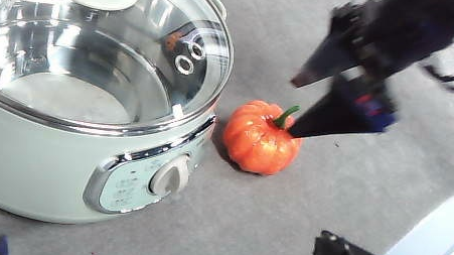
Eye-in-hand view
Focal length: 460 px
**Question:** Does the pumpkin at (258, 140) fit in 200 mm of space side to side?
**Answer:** yes

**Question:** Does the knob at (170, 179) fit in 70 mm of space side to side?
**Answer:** yes

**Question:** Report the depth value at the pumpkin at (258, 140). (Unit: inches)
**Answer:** 18.6 in or so.

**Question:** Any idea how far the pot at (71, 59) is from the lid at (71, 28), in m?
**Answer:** Around 0.038 m, point to point.

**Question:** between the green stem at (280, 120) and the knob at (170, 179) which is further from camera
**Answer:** The farther one is the green stem.

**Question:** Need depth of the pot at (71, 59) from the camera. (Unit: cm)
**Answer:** The camera is 48.2 cm from the pot at (71, 59).

